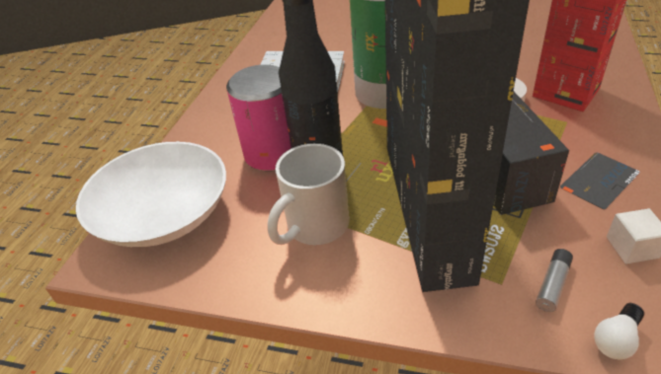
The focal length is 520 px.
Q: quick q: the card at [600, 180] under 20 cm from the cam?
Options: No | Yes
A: No
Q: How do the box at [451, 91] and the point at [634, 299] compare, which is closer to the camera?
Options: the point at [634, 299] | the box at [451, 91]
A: the box at [451, 91]
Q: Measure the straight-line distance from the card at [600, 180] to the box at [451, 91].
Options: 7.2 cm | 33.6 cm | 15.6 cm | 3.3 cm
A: 33.6 cm
